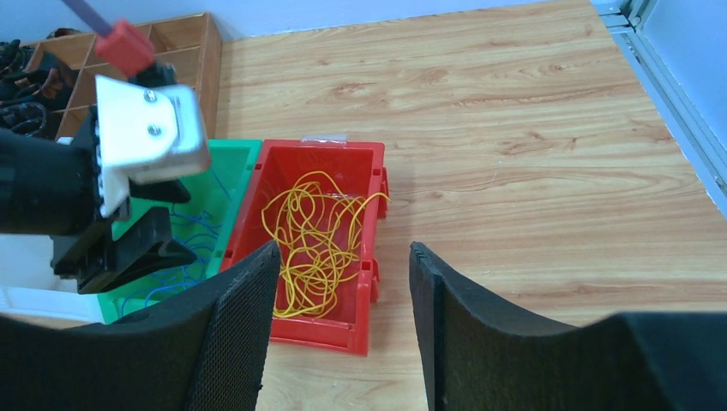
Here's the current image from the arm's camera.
Input: Tell me: the spot at pixel (644, 211) or the spot at pixel (87, 208), which is nearer the camera?
Output: spot at pixel (87, 208)
Input: Length of the straight line joining the spot at pixel (388, 268) and the spot at pixel (87, 208)? Give it in cm. Roughly is fine. Number only.
Output: 25
Input: Depth of the spot at pixel (247, 214) from the viewer? Give it in cm. Roughly is fine. Number only.
Output: 32
Input: Depth of the spot at pixel (488, 240) from the viewer? Give it in cm. Roughly is fine. Number only.
Output: 36
